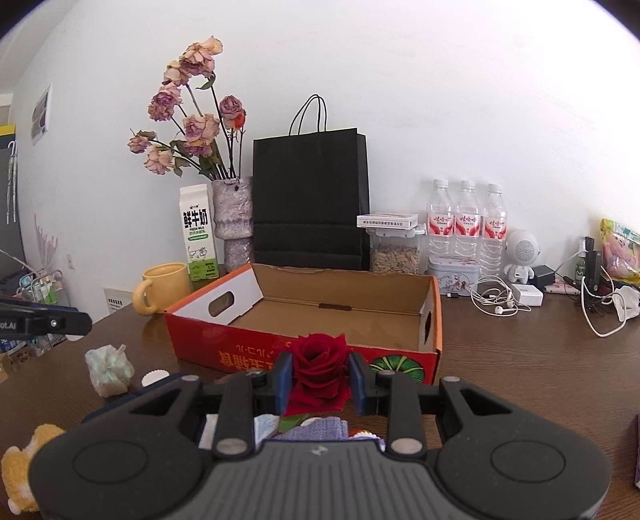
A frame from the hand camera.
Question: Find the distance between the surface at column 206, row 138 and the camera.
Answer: Depth: 0.549 m.

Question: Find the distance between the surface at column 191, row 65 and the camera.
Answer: Depth: 0.392 m.

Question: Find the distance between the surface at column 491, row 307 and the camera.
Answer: Depth: 0.488 m.

